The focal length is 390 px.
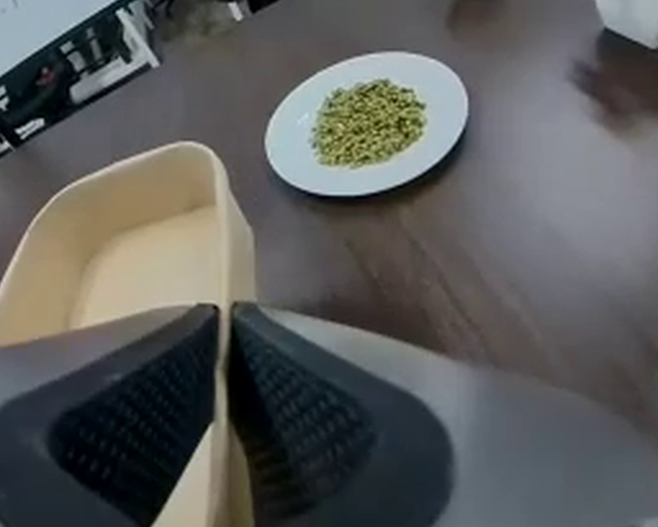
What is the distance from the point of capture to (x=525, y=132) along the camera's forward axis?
0.246 metres

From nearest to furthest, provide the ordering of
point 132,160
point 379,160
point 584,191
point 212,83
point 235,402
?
point 235,402 < point 132,160 < point 584,191 < point 379,160 < point 212,83

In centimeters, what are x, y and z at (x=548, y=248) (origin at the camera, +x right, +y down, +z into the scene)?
(11.8, -0.2, 21.0)

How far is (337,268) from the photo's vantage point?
0.243 m

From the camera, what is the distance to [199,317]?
108mm

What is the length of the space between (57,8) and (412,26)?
26.73 inches

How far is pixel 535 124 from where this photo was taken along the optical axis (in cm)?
24.5

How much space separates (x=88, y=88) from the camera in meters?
2.316

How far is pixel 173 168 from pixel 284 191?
13.1cm

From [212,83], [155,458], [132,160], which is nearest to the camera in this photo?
[155,458]

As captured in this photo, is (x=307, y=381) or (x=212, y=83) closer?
(x=307, y=381)

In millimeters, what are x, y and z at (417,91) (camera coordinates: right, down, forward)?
(72, -125, 278)

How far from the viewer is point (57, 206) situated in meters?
0.160

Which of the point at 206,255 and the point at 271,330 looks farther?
the point at 206,255

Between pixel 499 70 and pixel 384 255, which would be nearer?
pixel 384 255

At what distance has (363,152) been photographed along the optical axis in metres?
0.267

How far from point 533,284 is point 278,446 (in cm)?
15.5

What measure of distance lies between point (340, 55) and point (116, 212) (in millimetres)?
282

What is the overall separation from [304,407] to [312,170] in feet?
0.674

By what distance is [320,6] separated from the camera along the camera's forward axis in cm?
42.2

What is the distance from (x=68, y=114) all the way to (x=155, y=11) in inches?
66.83

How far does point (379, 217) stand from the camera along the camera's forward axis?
25.2 cm

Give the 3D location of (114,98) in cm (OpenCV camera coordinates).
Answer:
(-31.6, -22.8, 47.6)
